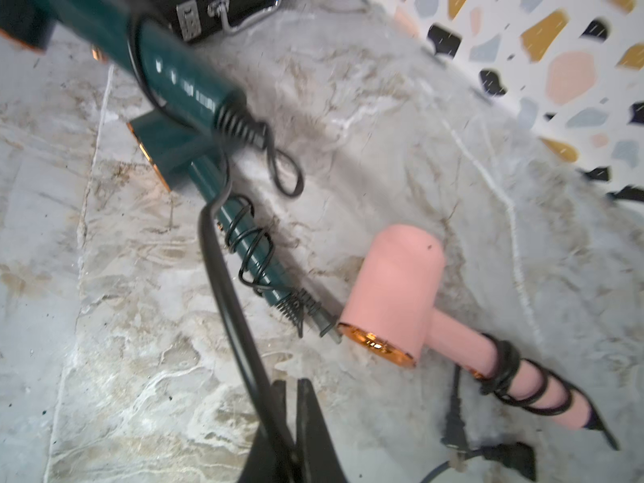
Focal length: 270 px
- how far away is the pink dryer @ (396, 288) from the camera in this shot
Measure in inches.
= 9.8
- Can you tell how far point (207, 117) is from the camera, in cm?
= 14.4
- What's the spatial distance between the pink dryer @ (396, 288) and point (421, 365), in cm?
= 10.8
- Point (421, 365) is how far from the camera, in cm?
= 30.4
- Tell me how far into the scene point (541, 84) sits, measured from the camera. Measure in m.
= 0.420
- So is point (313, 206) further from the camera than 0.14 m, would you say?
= yes
